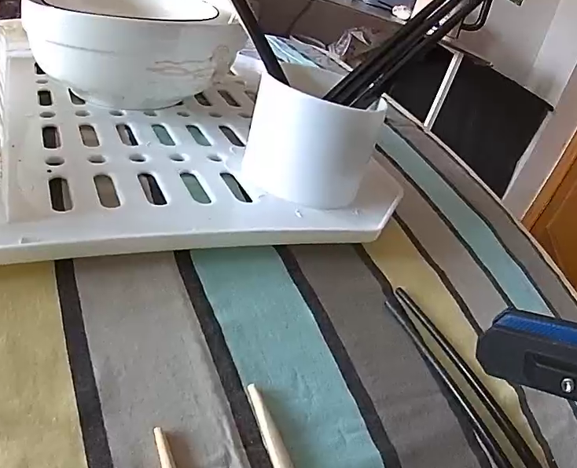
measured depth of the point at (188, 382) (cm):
15.9
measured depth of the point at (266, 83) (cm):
23.8
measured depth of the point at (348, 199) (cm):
26.6
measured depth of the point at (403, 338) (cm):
22.1
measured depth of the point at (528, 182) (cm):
202.6
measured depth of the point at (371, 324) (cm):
21.9
